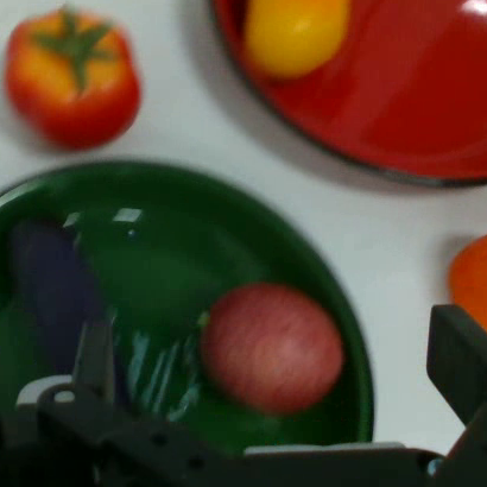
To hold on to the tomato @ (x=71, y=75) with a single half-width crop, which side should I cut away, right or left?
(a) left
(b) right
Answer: (b) right
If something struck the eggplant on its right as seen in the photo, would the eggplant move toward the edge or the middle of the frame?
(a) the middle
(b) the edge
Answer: (b) the edge
